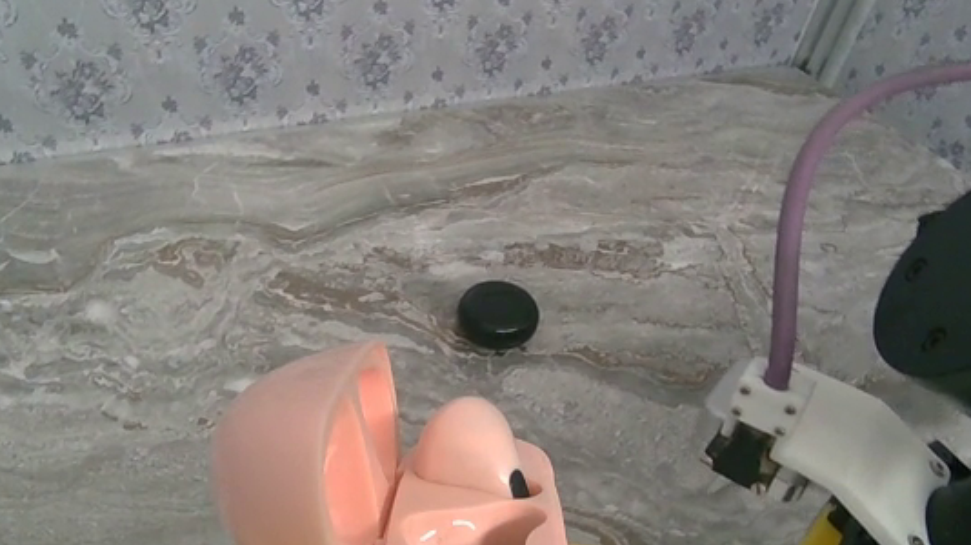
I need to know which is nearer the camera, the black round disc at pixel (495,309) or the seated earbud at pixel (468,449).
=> seated earbud
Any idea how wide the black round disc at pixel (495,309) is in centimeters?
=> 4.8
